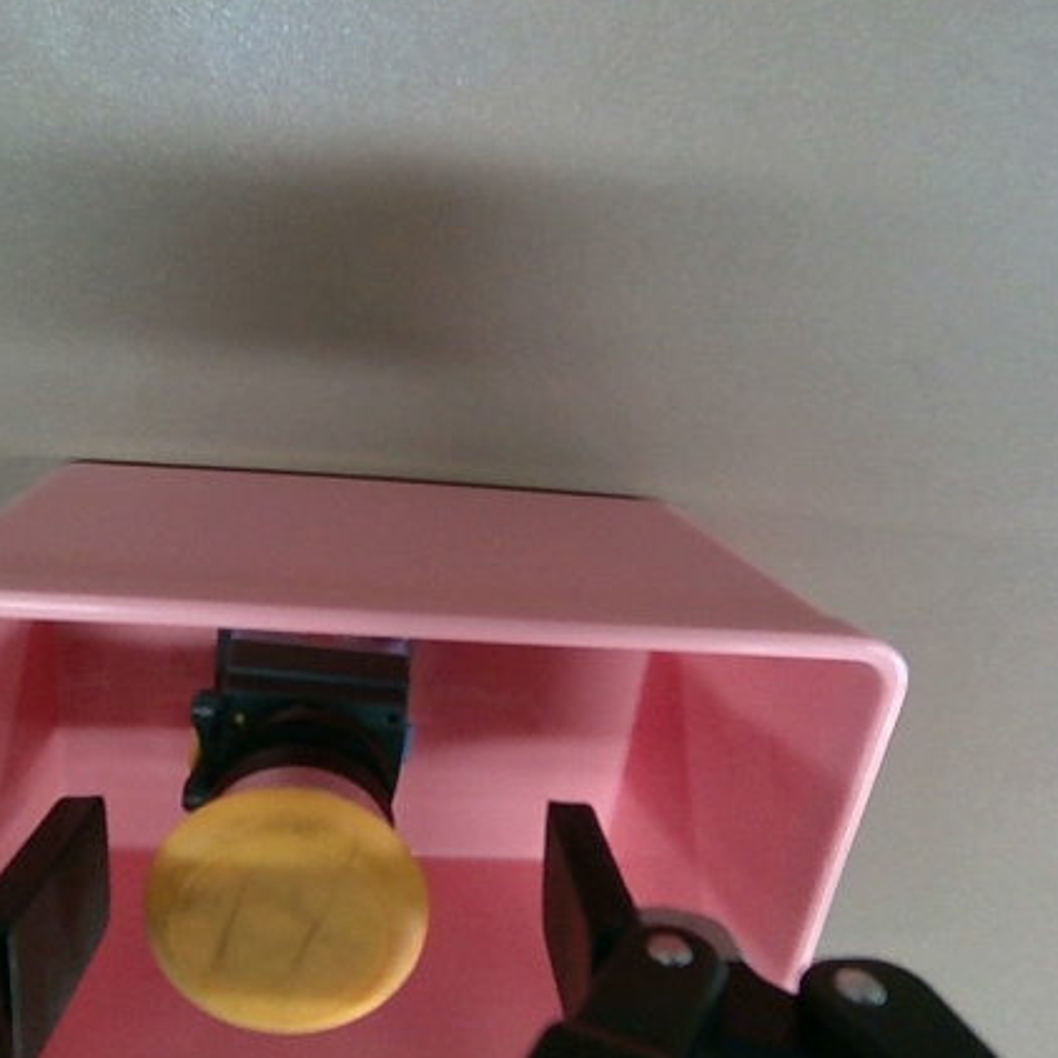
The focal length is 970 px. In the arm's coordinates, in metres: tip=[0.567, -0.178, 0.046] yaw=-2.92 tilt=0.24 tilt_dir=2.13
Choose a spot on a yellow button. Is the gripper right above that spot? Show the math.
Yellow button: at (287, 918)
Going straight down, the gripper lands at: (333, 843)
Offset right in the picture ≈ -0.007 m
Offset up in the picture ≈ 0.016 m, ignoring height (the point only appears below the landing spot because of the viewpoint)
Picture right, in the arm's axes = (cos(yaw), sin(yaw)) = (cos(-2.92), sin(-2.92)) = (-0.976, -0.220)
Picture up, in the arm's axes = (-sin(yaw), cos(yaw)) = (0.220, -0.976)
Move = offset right × picture right + offset up × picture up = -0.007 × (-0.976, -0.220) + 0.016 × (0.220, -0.976) = (0.010, -0.014) m
New position = tip + move = (0.567, -0.178) + (0.010, -0.014) = (0.577, -0.192) m
Distance to move = √(0.010² + (-0.014)²) = 0.017 m
Lined up (within 0.02 m)? 0.017 < 0.02, so yes
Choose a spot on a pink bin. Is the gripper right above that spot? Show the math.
Pink bin: at (344, 612)
Going straight down, the gripper lands at: (333, 843)
Offset right in the picture ≈ 0.002 m
Offset up in the picture ≈ 0.054 m
Picture right, in the arm's axes = (cos(yaw), sin(yaw)) = (cos(-2.92), sin(-2.92)) = (-0.976, -0.220)
Picture up, in the arm's axes = (-sin(yaw), cos(yaw)) = (0.220, -0.976)
Move = offset right × picture right + offset up × picture up = 0.002 × (-0.976, -0.220) + 0.054 × (0.220, -0.976) = (0.010, -0.053) m
New position = tip + move = (0.567, -0.178) + (0.010, -0.053) = (0.577, -0.231) m
Distance to move = √(0.010² + (-0.053)²) = 0.054 m
Lined up (within 0.02 m)? 0.054 ≥ 0.02, so no
